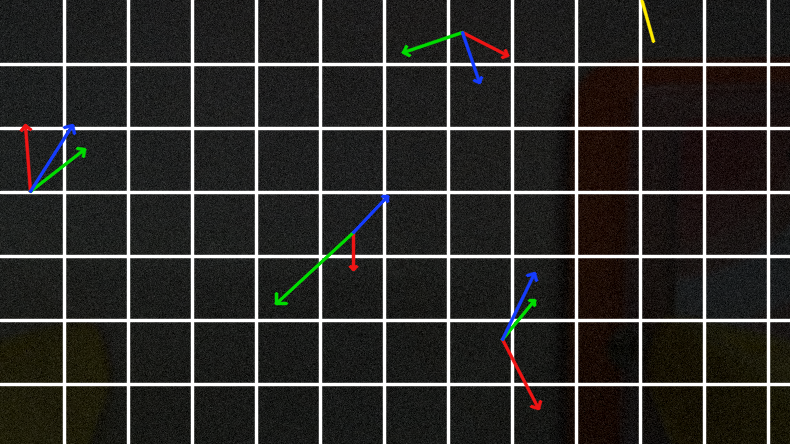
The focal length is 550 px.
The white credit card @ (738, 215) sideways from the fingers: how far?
69 mm right.
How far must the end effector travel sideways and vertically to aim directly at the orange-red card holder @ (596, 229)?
41 mm right and 15 mm up.
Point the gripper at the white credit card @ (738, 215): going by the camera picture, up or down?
Up.
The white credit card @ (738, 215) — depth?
102 mm.
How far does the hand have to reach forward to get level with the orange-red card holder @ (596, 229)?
14 mm.
